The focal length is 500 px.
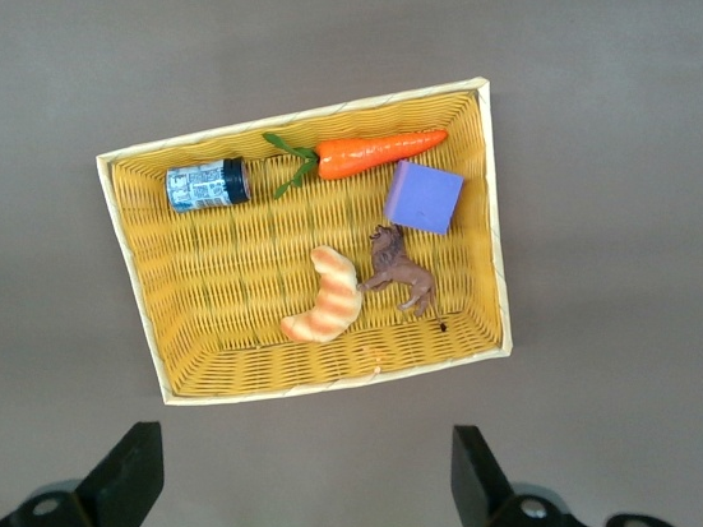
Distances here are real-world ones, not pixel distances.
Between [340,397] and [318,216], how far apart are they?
0.748ft

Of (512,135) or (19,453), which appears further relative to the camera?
(19,453)

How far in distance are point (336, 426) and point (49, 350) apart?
1.190ft

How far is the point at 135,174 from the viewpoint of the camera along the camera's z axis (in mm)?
509

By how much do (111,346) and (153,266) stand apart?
134mm

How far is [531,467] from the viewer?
2.118ft

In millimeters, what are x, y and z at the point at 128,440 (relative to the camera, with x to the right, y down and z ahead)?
(-61, 49, 134)

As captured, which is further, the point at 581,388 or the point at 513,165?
the point at 581,388

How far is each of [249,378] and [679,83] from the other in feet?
1.900

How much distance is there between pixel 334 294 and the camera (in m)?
0.545

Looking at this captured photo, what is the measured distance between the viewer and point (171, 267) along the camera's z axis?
561 mm

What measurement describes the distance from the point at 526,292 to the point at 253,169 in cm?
34.8

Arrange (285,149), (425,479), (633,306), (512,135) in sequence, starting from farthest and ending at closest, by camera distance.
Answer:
(425,479) > (633,306) > (512,135) > (285,149)

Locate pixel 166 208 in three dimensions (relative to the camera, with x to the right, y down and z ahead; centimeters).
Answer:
(-20.8, -6.2, 55.0)

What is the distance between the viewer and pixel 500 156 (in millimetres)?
551

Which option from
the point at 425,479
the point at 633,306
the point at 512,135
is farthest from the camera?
the point at 425,479

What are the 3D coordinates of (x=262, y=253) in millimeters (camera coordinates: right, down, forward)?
(-103, -12, 566)

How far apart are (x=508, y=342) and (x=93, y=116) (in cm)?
51.2

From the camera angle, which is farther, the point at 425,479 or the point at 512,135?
the point at 425,479

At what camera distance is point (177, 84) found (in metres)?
0.524

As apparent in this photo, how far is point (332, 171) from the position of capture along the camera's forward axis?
512 millimetres

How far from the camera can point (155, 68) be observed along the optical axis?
1.702 feet

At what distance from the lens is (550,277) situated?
0.585 metres
